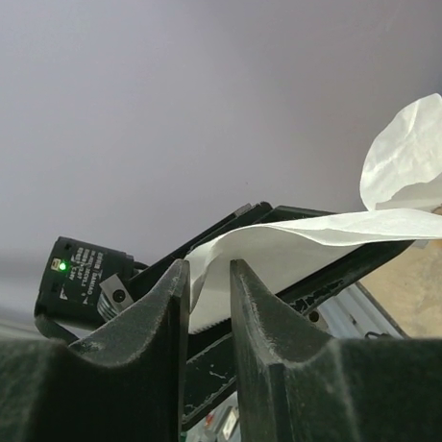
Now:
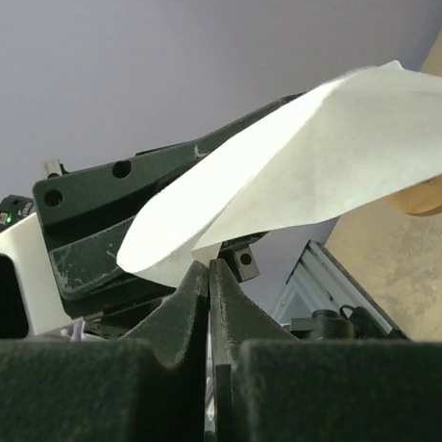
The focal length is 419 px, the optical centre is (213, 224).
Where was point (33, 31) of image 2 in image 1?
[60, 52]
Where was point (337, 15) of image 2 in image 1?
[366, 36]
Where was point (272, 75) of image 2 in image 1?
[298, 96]
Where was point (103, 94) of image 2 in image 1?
[128, 114]
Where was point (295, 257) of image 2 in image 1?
hidden
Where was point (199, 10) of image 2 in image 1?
[226, 31]
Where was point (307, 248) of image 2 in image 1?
hidden
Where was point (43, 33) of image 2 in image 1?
[71, 54]
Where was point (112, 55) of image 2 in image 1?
[139, 75]
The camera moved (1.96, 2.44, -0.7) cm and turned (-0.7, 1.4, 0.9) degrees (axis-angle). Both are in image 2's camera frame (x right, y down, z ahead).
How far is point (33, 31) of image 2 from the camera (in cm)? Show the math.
In image 1: (60, 52)
Lens distortion: small
Corrected for the turn = (60, 52) rotated by (0.7, -1.4, -0.9) degrees = (45, 47)
Parallax in y = 47 − 31 = 16 px
Pixels from centre = 47 − 224 = -177 px
Depth = (focal length × move down − pixels from centre × move ahead) ÷ parallax = (419 × 2.44 − (-177) × (-0.7)) ÷ 16 = (1022.36 − 123.9) ÷ 16 = 898.46 ÷ 16 = 56.2 cm
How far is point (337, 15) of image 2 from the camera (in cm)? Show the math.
In image 1: (366, 36)
Lens distortion: small
Corrected for the turn = (366, 36) rotated by (0.7, -1.4, -0.9) degrees = (352, 29)
Parallax in x = 352 − 337 = 15 px
Pixels from centre = 352 − 213 = 139 px
Depth = (focal length × move right − pixels from centre × move ahead) ÷ parallax = (419 × 1.96 − 139 × (-0.7)) ÷ 15 = (821.24 − (-97.3)) ÷ 15 = 918.54 ÷ 15 = 61.2 cm
